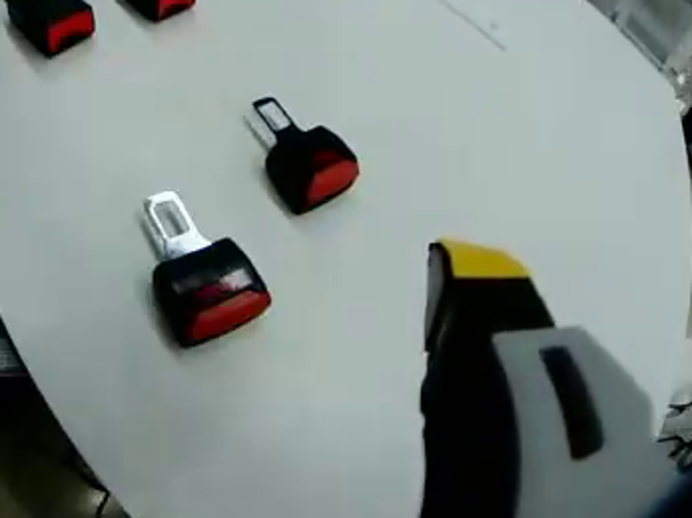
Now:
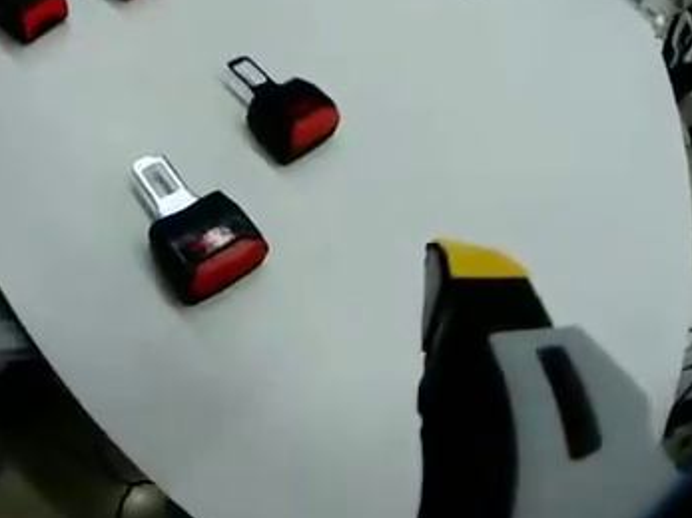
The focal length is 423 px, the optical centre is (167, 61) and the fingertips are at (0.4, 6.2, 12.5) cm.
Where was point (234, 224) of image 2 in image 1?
[240, 274]
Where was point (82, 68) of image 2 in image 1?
[105, 89]
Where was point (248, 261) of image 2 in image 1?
[249, 312]
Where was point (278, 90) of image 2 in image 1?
[300, 137]
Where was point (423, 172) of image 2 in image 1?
[436, 229]
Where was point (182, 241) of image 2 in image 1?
[185, 285]
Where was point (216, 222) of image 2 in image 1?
[222, 270]
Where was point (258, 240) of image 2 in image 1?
[261, 292]
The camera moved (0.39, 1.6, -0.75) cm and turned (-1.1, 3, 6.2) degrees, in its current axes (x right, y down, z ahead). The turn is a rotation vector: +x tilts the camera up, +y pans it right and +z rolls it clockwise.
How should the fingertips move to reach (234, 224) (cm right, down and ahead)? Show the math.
In image 1: (240, 274)
Lens distortion: too large to triangulate
Depth: about 20.1 cm
Right of the camera: about 3.4 cm
Down from the camera: about 8.3 cm
From the fingertips = (right, down, depth) - fingertips = (3.4, 8.3, 20.1) - (0.4, 6.2, 12.5) = (3.0, 2.1, 7.6) cm
Would the fingertips close on that exact spot? no
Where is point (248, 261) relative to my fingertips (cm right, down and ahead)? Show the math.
In image 1: (249, 312)
Lens distortion: too large to triangulate
Depth: about 19.4 cm
Right of the camera: about 4.1 cm
Down from the camera: about 10.2 cm
From the fingertips = (right, down, depth) - fingertips = (4.1, 10.2, 19.4) - (0.4, 6.2, 12.5) = (3.7, 4.0, 6.9) cm
Would the fingertips close on that exact spot? no
